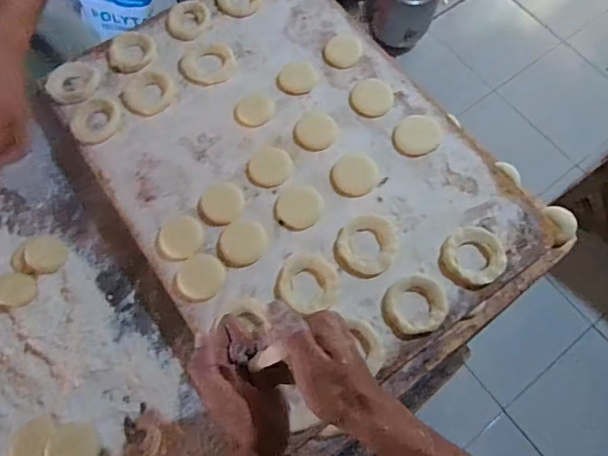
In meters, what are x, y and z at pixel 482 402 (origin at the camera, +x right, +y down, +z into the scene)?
(0.525, 0.513, 1.451)

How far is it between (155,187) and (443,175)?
0.356 m

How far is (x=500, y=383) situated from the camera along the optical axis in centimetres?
141.9

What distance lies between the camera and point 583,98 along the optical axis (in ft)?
5.827

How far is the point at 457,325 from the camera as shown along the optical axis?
1.810 ft

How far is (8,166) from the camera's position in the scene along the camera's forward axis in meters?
0.638

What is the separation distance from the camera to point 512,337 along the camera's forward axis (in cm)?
142.7

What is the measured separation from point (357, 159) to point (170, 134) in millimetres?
241

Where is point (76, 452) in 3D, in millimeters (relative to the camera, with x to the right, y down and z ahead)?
(-239, 236, 515)

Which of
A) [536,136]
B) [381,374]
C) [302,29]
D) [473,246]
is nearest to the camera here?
[381,374]

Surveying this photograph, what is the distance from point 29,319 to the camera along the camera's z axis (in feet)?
1.816

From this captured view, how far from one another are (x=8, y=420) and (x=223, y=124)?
416 millimetres

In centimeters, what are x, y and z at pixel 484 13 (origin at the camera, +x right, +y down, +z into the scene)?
(71.6, -85.2, 192.2)

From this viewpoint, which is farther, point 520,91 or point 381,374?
point 520,91

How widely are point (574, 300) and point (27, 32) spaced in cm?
155.7

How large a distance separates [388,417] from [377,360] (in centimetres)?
14.9

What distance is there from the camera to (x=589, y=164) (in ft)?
5.351

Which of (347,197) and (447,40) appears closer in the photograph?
(347,197)

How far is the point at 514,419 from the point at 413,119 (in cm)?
114.3

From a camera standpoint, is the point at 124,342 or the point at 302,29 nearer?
the point at 124,342

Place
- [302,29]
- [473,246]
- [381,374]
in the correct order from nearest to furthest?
[381,374], [473,246], [302,29]

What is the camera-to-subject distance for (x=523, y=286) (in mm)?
571

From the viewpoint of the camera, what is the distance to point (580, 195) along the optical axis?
145.1 cm
